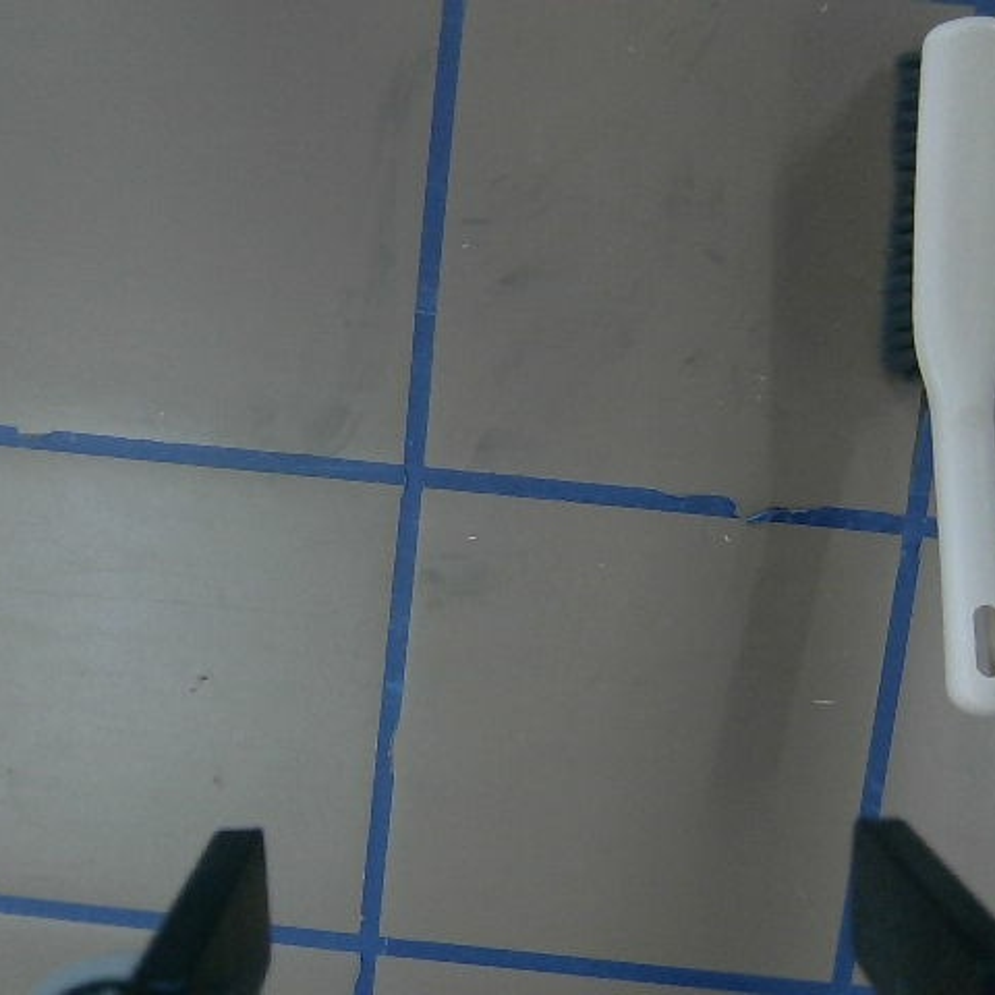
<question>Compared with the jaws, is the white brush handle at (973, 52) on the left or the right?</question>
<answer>Easy: right.</answer>
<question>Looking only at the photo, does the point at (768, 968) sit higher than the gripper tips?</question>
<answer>No.</answer>
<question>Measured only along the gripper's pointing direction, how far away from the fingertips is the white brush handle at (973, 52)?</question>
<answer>0.238 m more.</answer>
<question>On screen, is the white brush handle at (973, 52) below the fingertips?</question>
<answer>No.</answer>
